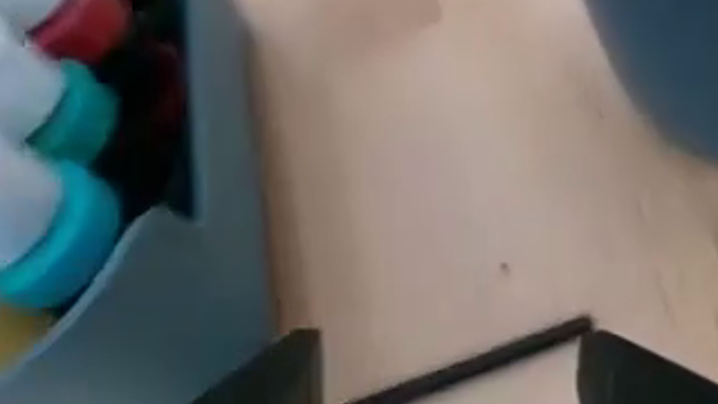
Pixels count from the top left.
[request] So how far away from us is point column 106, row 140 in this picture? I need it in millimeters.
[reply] 187 mm
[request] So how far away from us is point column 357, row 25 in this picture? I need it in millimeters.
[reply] 265 mm
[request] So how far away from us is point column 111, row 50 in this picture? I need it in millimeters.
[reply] 206 mm
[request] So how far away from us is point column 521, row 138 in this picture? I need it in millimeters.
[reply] 211 mm
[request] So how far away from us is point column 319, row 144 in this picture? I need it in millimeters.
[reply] 244 mm
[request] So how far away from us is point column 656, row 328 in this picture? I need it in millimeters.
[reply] 167 mm
